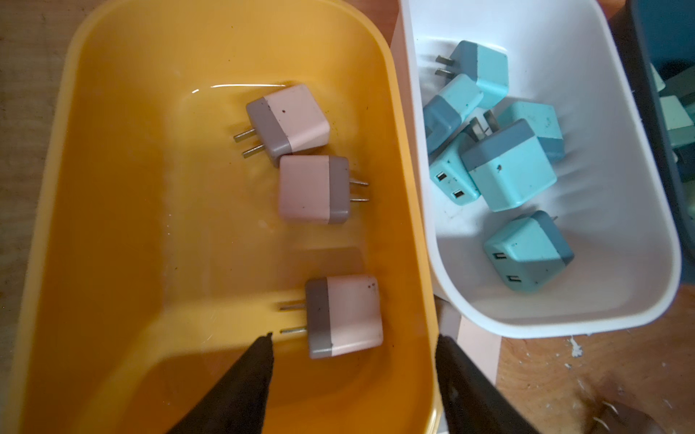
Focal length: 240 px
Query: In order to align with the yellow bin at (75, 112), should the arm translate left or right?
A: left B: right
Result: A
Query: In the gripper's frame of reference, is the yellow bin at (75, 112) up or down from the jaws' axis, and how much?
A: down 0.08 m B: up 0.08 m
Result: B
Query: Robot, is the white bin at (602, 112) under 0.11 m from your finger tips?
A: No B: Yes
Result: A
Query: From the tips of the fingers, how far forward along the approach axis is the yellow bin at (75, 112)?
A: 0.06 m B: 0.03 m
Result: A
